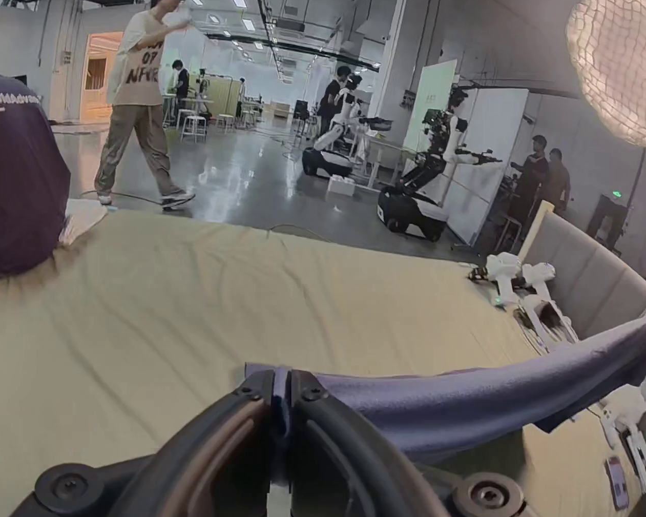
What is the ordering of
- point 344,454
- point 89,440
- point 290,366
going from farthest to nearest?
point 290,366 > point 89,440 > point 344,454

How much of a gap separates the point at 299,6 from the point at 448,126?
6.028 meters

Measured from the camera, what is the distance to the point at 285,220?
242.4cm

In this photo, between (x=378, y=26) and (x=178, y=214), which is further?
(x=378, y=26)

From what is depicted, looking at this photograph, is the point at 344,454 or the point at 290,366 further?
the point at 290,366

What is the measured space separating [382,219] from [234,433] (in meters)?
2.928

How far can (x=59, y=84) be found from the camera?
377.7 centimetres

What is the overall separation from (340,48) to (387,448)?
7775 mm

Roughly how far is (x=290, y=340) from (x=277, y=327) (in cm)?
4.2

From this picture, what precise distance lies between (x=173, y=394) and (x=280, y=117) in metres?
6.661

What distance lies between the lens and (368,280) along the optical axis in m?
0.859

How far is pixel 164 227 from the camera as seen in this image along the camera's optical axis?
80.7 cm

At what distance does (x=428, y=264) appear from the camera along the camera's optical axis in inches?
43.16

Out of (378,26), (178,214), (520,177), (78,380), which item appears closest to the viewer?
(78,380)

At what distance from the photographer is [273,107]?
234.22 inches

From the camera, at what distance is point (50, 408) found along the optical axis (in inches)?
10.17

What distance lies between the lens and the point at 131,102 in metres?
1.454

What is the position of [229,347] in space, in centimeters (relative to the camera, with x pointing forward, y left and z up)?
(49.8, 16.9, -16.5)

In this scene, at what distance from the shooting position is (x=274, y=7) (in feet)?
17.416

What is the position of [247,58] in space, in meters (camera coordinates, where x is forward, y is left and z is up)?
(5.591, 1.633, 4.699)

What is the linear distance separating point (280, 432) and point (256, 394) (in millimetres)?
18

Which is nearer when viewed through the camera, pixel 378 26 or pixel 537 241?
pixel 537 241

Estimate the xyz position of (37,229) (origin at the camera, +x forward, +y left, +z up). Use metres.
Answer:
(0.463, 0.681, 0.066)
